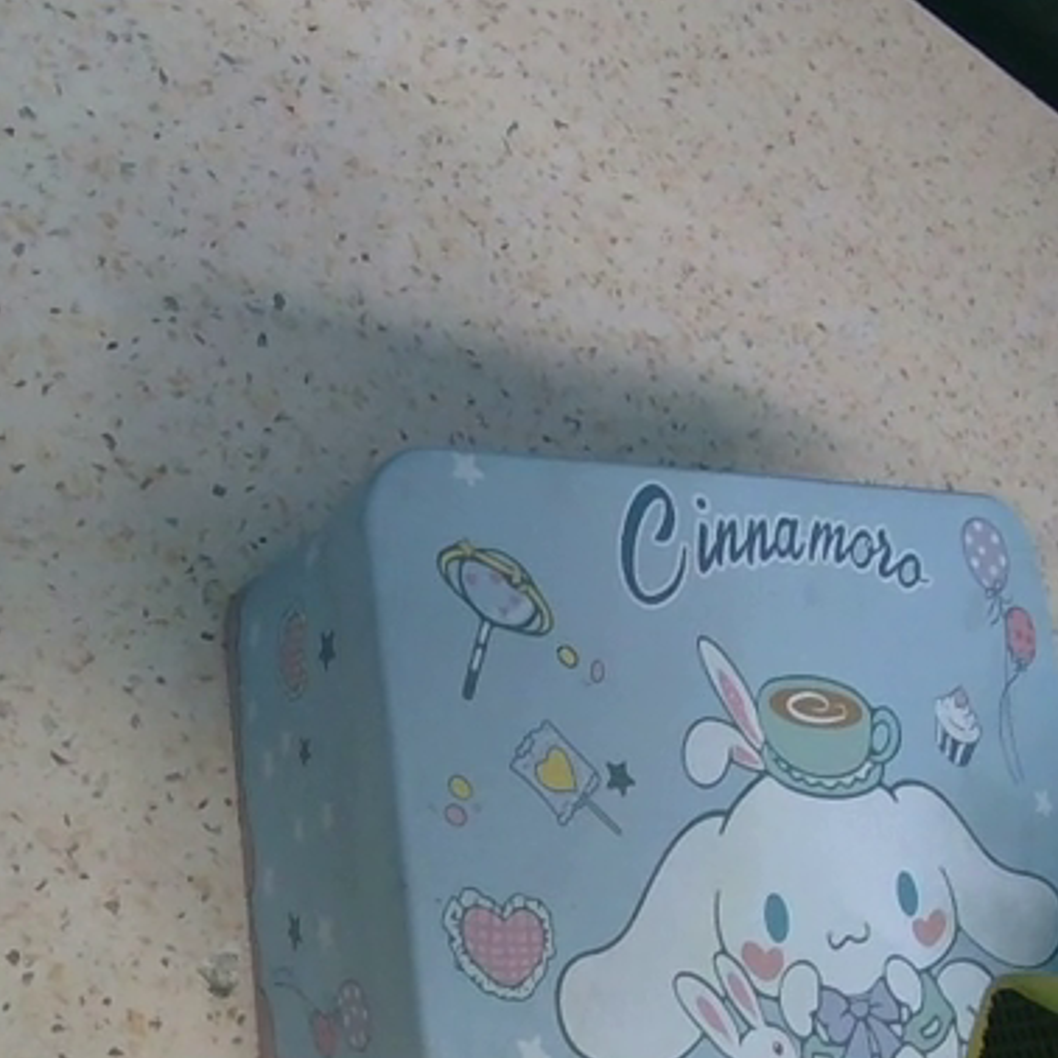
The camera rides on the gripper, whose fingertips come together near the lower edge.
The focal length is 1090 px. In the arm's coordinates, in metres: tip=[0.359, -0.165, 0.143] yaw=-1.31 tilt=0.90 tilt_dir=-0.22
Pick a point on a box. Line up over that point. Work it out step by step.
Box: at (667, 799)
Going straight down, the gripper lands at: (72, 989)
Gap right in the image ≈ 0.078 m
Gap up in the image ≈ 0.033 m
Image right, in the arm's axes = (cos(yaw), sin(yaw)) = (cos(-1.31), sin(-1.31)) = (0.258, -0.966)
Image up, in the arm's axes = (-sin(yaw), cos(yaw)) = (0.966, 0.258)
Move = gap right · image right + gap up · image up = 0.078 · (0.258, -0.966) + 0.033 · (0.966, 0.258) = (0.052, -0.067) m
Goal = tip + move = (0.359, -0.165) + (0.052, -0.067) = (0.411, -0.232) m
Length of the move = √(0.052² + (-0.067)²) = 0.085 m
Lined up before moving (within 0.02 m)? 0.085 ≥ 0.02, so no
